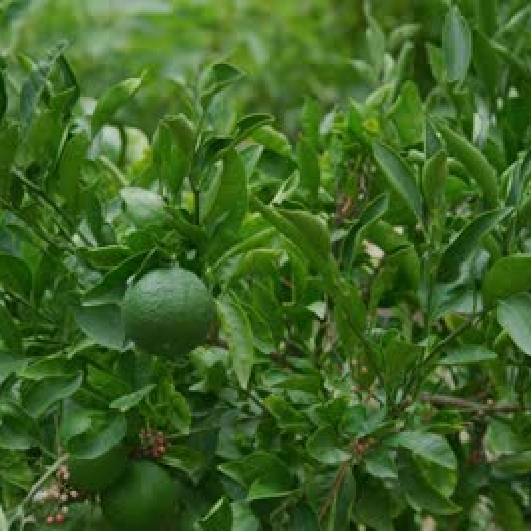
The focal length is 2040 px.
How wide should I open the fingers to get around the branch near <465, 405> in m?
0.006 m
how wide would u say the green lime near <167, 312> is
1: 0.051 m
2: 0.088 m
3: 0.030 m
1
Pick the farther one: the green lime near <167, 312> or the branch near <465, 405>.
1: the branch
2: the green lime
1
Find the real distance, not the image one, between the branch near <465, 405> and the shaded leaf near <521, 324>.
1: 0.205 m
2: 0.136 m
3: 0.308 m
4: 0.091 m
1
